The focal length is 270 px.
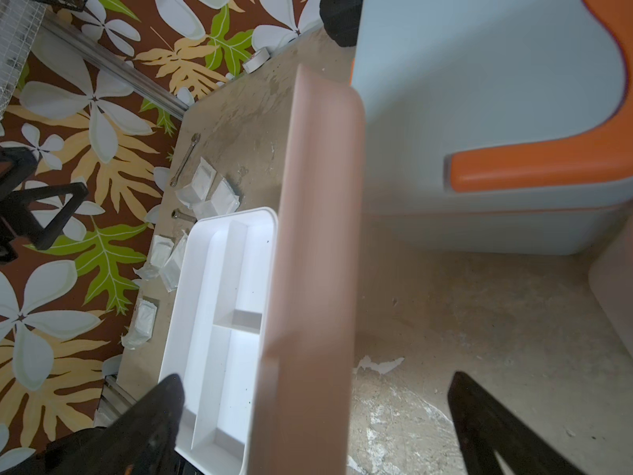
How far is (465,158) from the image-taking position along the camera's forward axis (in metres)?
0.14

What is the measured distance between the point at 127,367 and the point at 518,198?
79.4 cm

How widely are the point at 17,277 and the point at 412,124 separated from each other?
31.69 inches

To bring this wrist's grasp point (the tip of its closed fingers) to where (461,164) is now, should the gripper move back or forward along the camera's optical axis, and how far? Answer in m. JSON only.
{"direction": "forward", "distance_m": 0.040}

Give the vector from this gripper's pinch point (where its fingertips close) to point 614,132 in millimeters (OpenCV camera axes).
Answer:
(116, -88, 9)

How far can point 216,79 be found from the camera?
0.72m

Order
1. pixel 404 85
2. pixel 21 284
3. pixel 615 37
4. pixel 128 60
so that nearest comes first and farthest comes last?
pixel 615 37, pixel 404 85, pixel 21 284, pixel 128 60

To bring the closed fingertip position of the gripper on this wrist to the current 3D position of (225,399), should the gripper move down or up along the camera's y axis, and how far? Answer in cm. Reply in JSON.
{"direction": "down", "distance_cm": 9.7}

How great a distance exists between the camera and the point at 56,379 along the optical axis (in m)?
0.60

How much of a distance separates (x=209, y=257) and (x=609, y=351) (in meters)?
0.37

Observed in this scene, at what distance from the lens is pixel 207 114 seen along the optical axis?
69.9 centimetres

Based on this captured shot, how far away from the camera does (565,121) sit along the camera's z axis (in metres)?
0.11

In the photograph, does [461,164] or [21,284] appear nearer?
[461,164]

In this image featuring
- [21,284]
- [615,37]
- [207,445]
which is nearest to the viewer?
[615,37]

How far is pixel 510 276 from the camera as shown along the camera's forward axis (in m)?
0.24

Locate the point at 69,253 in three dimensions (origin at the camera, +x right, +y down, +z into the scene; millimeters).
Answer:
(-584, 35, 622)

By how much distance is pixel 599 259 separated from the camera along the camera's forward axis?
0.668 ft

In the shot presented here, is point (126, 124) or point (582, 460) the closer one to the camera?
point (582, 460)

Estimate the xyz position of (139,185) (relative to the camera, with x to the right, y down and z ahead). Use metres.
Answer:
(-0.505, -0.139, 0.751)

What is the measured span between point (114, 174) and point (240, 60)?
43.4 centimetres

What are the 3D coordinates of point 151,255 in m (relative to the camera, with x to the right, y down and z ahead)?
(-0.424, 0.042, 0.680)

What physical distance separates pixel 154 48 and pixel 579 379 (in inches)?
36.22

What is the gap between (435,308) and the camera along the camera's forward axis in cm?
26.9

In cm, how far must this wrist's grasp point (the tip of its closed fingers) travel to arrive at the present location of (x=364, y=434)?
23.7

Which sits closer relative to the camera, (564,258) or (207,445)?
(564,258)

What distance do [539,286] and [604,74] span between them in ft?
0.56

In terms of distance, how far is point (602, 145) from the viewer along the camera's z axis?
10.6cm
